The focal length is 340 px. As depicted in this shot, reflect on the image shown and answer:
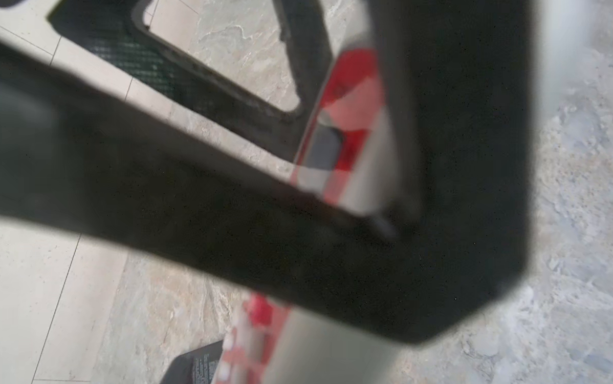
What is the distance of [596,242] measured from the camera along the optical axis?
201 millimetres

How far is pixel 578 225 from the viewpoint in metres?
0.206

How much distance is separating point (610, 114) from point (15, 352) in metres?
0.651

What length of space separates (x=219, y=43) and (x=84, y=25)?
500 mm

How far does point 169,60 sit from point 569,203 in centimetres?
21.4

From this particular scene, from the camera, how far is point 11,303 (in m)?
0.417

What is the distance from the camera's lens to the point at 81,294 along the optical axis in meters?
0.488

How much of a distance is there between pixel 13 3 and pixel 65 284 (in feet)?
1.806

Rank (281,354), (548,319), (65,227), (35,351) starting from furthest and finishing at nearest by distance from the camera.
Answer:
(35,351)
(548,319)
(281,354)
(65,227)

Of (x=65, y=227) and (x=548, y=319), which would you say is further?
(x=548, y=319)

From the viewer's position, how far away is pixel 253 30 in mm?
467

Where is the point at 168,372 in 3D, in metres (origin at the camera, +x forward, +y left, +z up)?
(0.076, 0.032, -0.039)

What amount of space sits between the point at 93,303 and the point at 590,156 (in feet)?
1.947

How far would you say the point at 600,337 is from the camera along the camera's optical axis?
0.625 feet

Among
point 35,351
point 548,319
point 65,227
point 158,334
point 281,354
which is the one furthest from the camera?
point 35,351

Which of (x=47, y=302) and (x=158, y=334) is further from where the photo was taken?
(x=47, y=302)

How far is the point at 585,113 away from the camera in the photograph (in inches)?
8.63

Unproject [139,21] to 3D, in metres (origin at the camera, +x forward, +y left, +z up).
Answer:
(0.072, 0.039, 0.037)

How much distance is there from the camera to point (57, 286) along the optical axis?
1.513 ft

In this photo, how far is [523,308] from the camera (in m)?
0.208

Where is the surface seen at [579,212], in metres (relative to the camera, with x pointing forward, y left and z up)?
(0.207, -0.132, -0.009)

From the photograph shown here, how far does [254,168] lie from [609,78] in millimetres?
248

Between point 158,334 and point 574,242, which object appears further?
point 158,334
